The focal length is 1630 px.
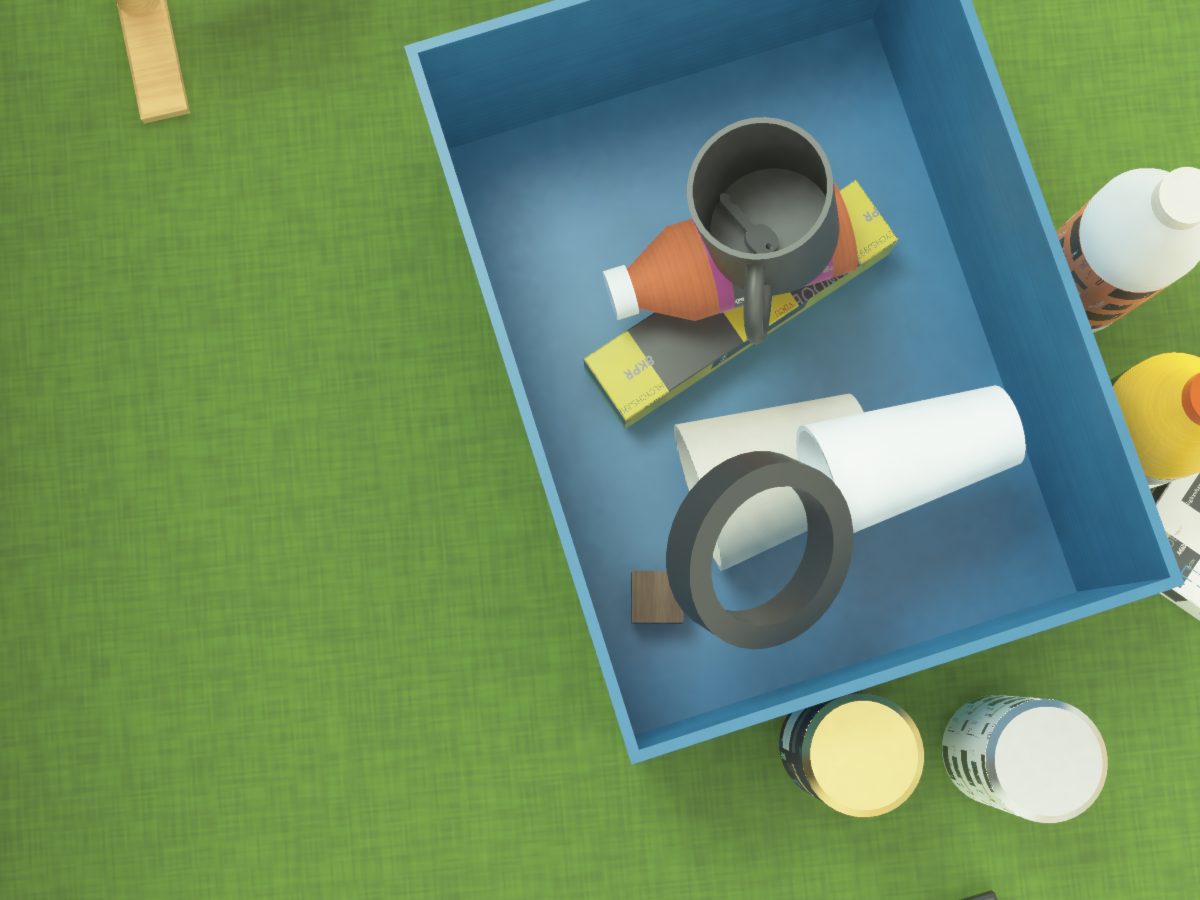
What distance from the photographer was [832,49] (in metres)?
1.05

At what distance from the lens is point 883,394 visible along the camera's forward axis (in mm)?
1023

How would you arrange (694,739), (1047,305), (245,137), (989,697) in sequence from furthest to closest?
(245,137) > (989,697) > (1047,305) > (694,739)

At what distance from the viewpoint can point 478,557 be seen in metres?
1.01

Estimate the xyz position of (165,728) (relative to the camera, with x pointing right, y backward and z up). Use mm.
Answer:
(-266, -999, -171)

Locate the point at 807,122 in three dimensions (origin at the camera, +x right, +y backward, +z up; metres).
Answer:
(0.133, -1.046, 0.210)

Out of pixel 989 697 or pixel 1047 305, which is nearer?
pixel 1047 305

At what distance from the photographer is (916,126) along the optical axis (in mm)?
1034

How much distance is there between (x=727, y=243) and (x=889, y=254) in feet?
0.50

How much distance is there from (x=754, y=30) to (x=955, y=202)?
0.16 m

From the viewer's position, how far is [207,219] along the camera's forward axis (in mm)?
1041

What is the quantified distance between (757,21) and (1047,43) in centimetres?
20.4

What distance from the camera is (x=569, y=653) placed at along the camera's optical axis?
1.00 meters

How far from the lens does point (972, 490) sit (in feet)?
3.33

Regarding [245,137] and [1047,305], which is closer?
[1047,305]

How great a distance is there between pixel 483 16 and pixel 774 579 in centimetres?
40.9

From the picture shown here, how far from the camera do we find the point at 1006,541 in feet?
3.32
